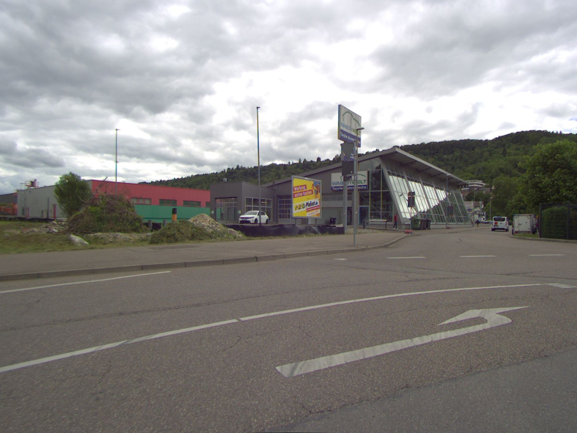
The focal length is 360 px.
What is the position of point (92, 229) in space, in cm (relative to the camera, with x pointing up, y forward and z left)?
(-69, 1990, 1094)

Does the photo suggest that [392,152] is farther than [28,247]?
Yes

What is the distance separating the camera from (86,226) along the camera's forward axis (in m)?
20.1

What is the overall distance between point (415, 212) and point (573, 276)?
41.2m

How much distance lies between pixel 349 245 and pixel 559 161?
30357mm

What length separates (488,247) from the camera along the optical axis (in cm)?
1497

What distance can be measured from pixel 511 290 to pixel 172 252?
28.5ft

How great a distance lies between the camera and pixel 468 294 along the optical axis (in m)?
6.52

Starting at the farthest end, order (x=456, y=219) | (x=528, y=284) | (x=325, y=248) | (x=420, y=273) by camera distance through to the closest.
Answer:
1. (x=456, y=219)
2. (x=325, y=248)
3. (x=420, y=273)
4. (x=528, y=284)

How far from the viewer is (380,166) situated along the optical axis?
4382 cm

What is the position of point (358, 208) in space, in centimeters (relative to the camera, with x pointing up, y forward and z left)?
(100, 4563, -896)

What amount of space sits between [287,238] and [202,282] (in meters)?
10.4

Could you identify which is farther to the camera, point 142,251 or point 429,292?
point 142,251

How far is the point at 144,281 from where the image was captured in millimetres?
7244

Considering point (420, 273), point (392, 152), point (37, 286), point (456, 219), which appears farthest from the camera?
point (456, 219)

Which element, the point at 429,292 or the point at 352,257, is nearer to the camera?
the point at 429,292

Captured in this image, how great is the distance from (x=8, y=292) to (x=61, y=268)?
163cm

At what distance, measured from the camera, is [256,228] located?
22.2m

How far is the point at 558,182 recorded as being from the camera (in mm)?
32571

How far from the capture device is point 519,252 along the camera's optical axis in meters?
13.2

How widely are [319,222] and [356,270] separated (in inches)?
1543

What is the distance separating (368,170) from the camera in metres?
44.9

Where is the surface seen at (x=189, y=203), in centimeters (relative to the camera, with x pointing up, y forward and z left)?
(226, 6376, 1766)
